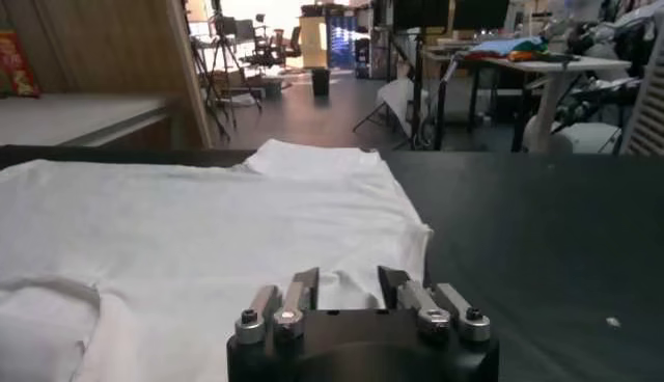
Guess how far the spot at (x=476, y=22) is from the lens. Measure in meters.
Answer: approximately 3.241 meters
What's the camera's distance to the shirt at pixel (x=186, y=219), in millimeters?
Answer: approximately 382 millimeters
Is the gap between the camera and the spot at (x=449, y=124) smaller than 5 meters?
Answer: yes
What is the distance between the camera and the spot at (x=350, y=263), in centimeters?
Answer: approximately 29.7 centimeters
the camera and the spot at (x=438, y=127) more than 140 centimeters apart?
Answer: yes
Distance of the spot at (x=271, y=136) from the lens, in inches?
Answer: approximately 133.4 inches
